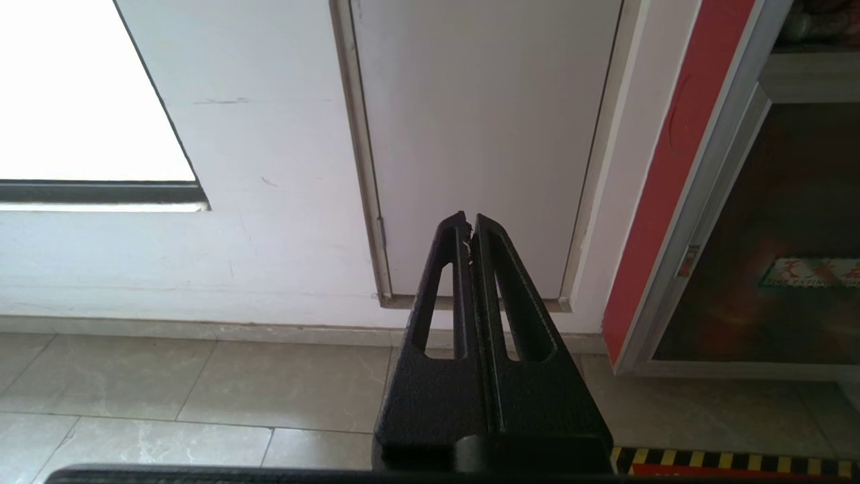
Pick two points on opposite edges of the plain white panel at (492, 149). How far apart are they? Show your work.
Real size ≈ 50.5 cm
Endpoints: (371, 149), (590, 149)
Apparent size = 590 - 371 = 219 px
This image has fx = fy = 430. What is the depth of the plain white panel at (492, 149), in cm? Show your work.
Distance = focal length × real size / apparent size = 430 × 50.5 / 219 = 99.2 cm
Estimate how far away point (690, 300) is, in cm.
95.3
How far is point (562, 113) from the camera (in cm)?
93.5
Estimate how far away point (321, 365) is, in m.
1.373
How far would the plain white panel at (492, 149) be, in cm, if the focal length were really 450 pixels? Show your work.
Distance = focal length × real size / apparent size = 450 × 50.5 / 219 = 103.8 cm
